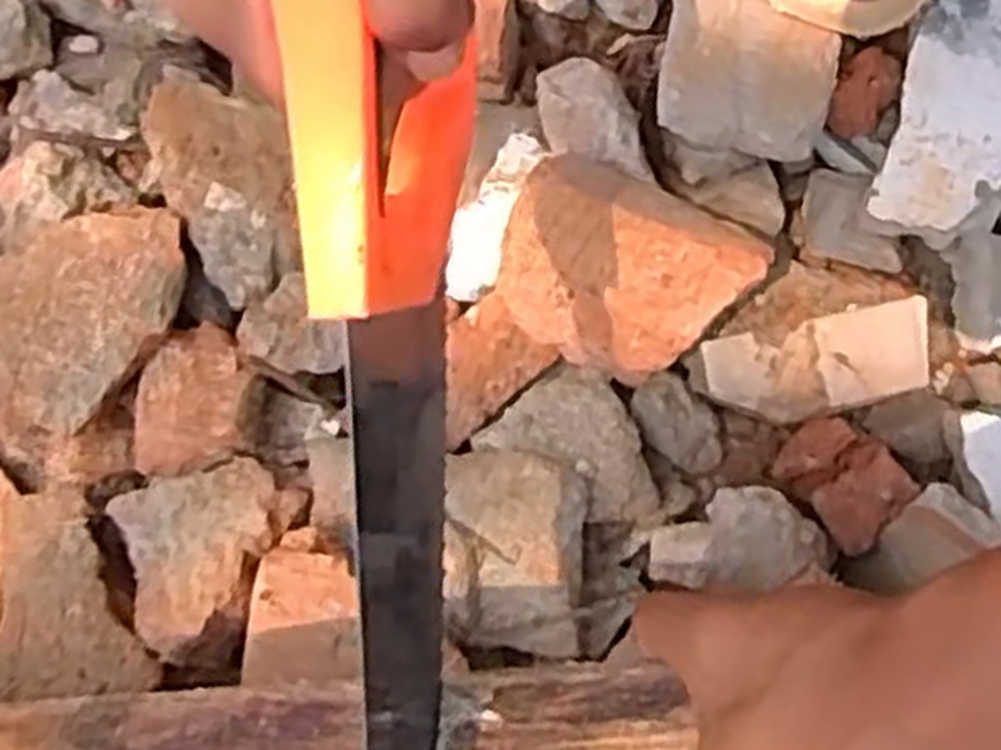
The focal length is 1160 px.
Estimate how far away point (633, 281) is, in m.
0.459
